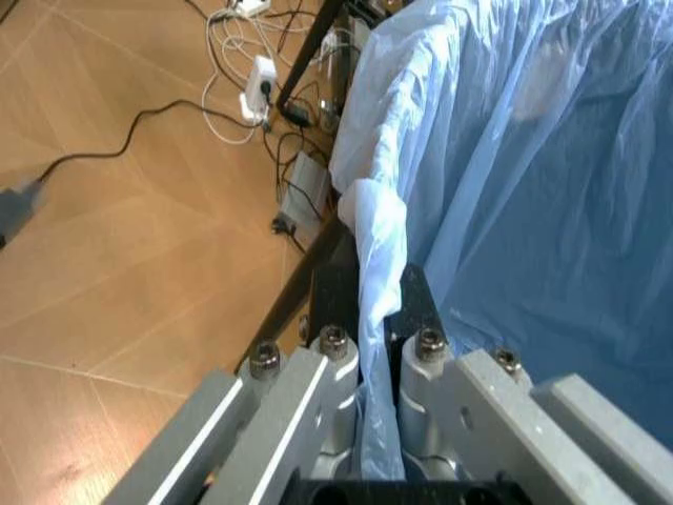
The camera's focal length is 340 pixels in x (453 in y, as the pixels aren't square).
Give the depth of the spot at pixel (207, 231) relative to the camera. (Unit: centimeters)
about 95.5 centimeters

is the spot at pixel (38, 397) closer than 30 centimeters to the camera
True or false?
false

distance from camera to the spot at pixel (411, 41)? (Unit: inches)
about 5.2 inches

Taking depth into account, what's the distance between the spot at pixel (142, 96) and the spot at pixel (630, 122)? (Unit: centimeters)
about 118.2 centimeters

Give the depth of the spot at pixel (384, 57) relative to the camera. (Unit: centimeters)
about 13.5 centimeters

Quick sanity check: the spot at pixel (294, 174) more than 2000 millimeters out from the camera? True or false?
false

